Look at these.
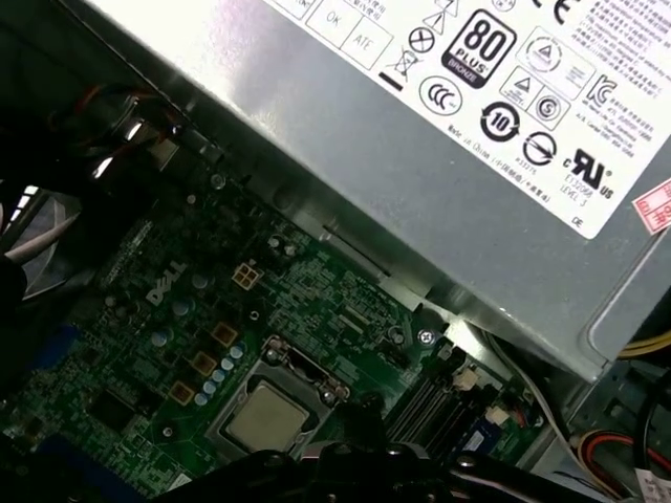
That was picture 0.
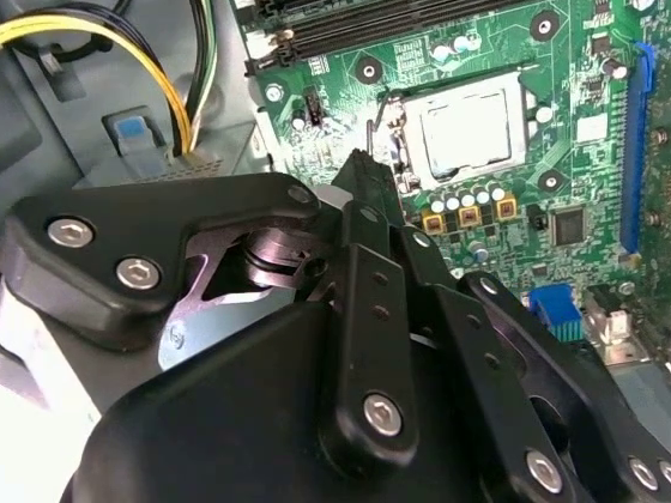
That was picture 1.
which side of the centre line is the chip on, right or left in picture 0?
left
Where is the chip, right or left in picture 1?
right
